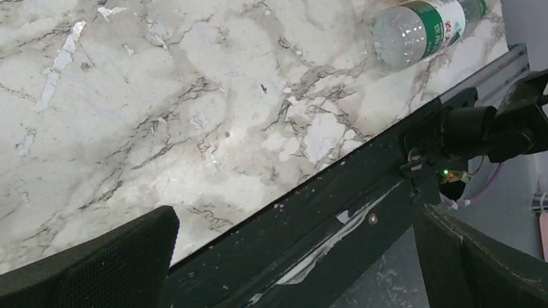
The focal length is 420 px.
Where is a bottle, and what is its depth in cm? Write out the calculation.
Position in the image: (417, 28)
Edge pixels: (416, 0), (440, 48)
Apparent span = √((440 − 416)² + (48 − 0)²) = 54 px
Actual span ≈ 5.5 cm
Distance = focal length × actual span ÷ apparent span = 420 × 5.5 ÷ 54 = 42.8 cm
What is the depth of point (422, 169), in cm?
50.3
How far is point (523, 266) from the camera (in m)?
0.089
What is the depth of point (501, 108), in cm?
47.0
